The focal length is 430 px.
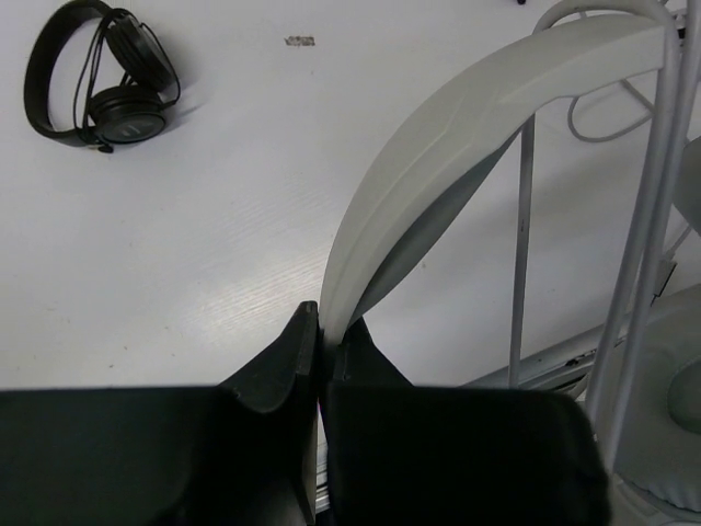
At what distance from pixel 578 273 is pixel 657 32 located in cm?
36.2

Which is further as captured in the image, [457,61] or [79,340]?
[79,340]

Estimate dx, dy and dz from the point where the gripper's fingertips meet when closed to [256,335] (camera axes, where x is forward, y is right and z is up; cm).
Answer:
(29.1, -9.0, -5.4)

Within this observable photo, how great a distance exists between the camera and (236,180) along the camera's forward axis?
0.446m

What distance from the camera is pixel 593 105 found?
40.9 cm

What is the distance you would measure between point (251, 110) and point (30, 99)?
0.235 m

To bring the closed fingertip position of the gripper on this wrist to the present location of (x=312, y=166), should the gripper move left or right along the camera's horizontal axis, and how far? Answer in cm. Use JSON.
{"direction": "left", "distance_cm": 3.2}

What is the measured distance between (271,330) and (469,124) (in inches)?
14.72

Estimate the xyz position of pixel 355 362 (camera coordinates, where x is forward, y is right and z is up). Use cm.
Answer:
(9.4, 0.1, -2.1)

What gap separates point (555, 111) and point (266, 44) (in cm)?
29.9

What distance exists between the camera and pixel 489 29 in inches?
16.58

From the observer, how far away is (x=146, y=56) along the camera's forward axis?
0.401m

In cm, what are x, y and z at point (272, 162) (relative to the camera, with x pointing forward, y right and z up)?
(44.2, -8.1, 10.7)

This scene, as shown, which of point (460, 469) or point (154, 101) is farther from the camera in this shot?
point (154, 101)

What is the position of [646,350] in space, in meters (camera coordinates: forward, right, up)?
(0.392, 0.273, -0.076)

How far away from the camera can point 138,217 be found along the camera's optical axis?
1.497 ft

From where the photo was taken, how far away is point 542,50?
0.093m

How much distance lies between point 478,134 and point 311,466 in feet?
0.274

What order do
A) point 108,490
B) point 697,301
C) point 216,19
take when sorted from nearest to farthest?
point 108,490 < point 697,301 < point 216,19

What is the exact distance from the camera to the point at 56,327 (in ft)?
1.519

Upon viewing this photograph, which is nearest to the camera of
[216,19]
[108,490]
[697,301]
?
[108,490]

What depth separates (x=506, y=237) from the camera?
41.5 centimetres

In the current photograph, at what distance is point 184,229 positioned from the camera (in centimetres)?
45.1

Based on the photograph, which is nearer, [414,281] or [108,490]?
[108,490]

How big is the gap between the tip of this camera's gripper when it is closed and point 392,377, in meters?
0.065

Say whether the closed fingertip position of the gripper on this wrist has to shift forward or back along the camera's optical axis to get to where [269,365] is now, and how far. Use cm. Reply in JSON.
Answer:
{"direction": "back", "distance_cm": 5.6}

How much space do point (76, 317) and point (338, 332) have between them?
45.9cm
